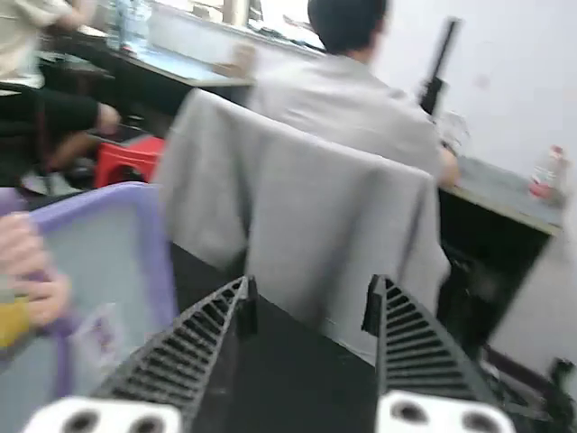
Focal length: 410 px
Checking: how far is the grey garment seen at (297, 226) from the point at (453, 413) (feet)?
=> Straight line: 2 feet.
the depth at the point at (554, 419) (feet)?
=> 4 feet from the camera.
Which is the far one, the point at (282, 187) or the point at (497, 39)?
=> The point at (497, 39) is the more distant one.
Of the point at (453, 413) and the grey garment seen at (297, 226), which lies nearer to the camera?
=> The point at (453, 413) is the nearer one.
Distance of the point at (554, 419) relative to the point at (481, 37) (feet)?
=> Somewhere around 5 feet.
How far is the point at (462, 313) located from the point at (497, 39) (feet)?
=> About 4 feet, straight-line.
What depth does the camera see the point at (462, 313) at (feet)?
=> It's roughly 6 feet from the lens.
